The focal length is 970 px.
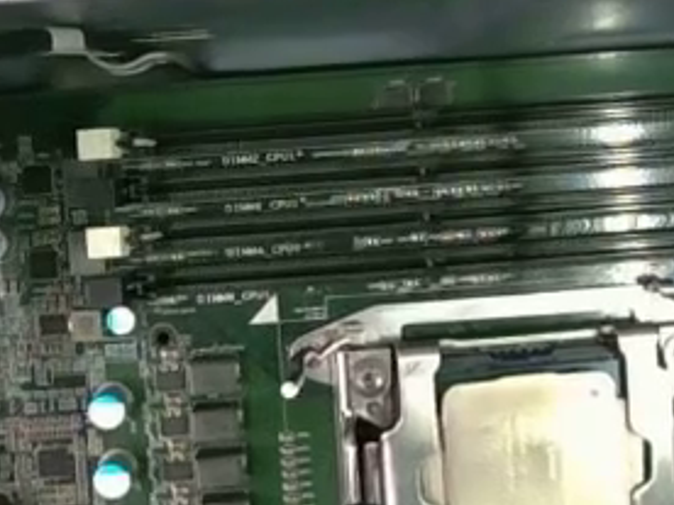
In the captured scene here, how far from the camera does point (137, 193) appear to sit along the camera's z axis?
8.01 inches

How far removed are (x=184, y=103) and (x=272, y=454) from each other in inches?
3.17

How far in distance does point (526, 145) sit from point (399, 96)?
0.030 meters

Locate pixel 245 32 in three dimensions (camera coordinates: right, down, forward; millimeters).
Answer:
(-16, -39, 171)

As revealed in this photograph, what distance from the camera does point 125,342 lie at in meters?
0.215

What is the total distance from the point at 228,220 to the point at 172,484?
0.060 meters

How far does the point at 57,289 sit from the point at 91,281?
21 millimetres

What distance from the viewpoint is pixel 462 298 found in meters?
0.219

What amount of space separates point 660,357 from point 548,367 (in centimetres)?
2.5

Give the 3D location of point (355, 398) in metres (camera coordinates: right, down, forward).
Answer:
(0.004, 0.032, 0.215)

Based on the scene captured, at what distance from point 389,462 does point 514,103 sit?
84mm

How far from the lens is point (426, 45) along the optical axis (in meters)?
0.197

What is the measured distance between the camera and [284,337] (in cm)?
21.8

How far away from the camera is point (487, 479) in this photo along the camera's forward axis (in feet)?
0.710

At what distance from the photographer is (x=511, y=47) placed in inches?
7.93

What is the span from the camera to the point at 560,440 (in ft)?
0.711

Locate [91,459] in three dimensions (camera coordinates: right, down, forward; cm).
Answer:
(-5.5, 4.6, 21.6)

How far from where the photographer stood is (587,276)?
0.725ft
